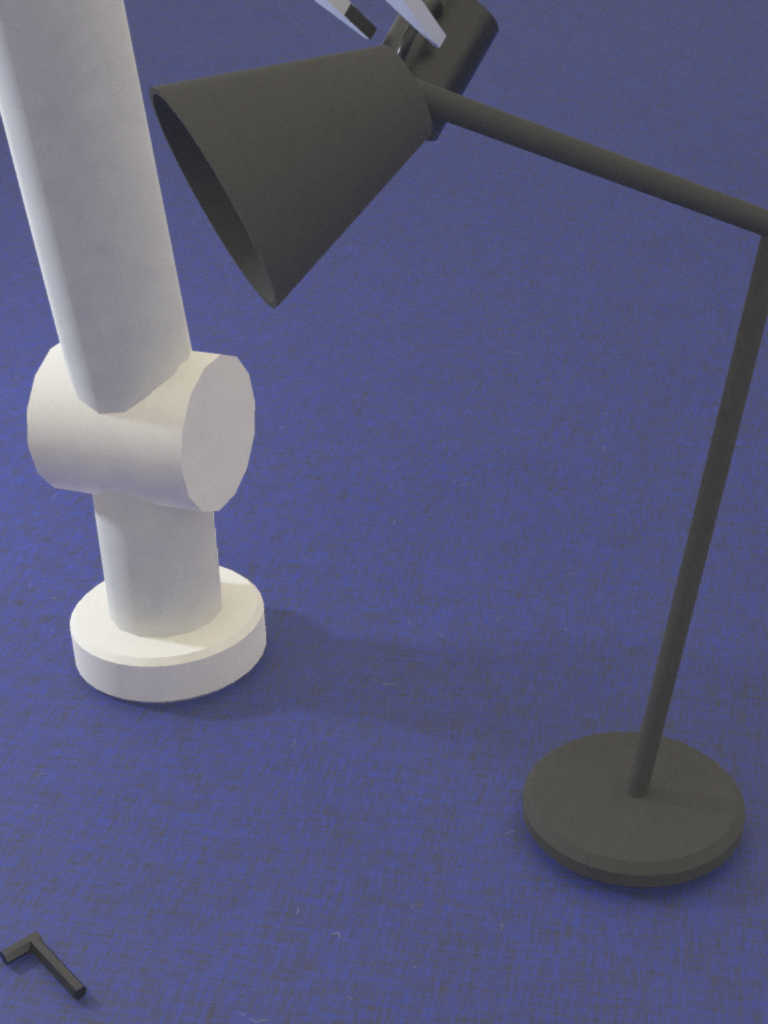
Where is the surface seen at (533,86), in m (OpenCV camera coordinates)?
(0.253, -0.719, 2.475)

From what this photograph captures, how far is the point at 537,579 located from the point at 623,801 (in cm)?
27.2

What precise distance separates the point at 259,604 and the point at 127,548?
10.8 centimetres

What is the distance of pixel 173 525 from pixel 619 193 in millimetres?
1167

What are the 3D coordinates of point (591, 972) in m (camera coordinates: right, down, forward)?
(0.103, 0.229, 0.727)

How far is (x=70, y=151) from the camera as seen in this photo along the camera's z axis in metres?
0.767

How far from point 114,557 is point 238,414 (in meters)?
0.120

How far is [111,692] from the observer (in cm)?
94.2

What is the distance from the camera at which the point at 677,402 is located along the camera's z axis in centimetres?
132.3

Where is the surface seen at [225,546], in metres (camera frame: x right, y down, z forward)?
(-0.121, 0.026, 1.118)

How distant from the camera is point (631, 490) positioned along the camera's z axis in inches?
46.32

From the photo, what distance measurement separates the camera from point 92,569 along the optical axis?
1094mm

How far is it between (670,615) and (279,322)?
0.845 meters

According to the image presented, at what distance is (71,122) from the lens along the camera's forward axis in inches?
29.86

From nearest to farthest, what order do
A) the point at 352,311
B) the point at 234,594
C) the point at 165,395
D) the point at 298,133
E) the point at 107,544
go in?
1. the point at 298,133
2. the point at 165,395
3. the point at 107,544
4. the point at 234,594
5. the point at 352,311

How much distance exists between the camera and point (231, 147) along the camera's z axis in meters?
0.536

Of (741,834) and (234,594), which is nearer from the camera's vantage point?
(741,834)

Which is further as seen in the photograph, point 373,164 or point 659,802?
point 659,802

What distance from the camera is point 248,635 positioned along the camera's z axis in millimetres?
953

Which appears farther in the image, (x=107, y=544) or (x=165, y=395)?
(x=107, y=544)

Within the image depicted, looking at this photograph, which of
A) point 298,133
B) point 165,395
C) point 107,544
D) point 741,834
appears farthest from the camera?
point 107,544

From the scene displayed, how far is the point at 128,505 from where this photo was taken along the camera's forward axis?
900 millimetres

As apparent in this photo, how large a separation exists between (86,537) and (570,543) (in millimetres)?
374
